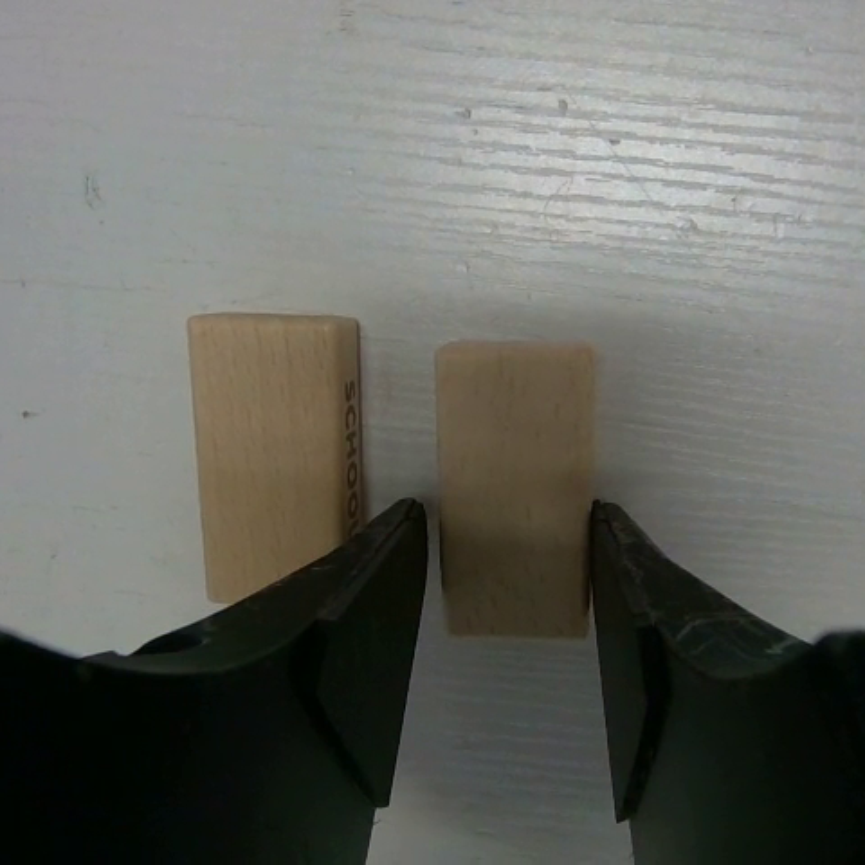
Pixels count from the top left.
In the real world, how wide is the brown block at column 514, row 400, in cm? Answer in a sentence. A gripper closing on the brown block at column 514, row 400 needs an opening of about 3.0 cm.
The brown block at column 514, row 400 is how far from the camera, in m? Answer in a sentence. The estimated depth of the brown block at column 514, row 400 from the camera is 0.133 m.
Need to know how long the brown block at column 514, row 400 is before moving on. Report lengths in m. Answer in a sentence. Along its longest axis, the brown block at column 514, row 400 measures 0.060 m.
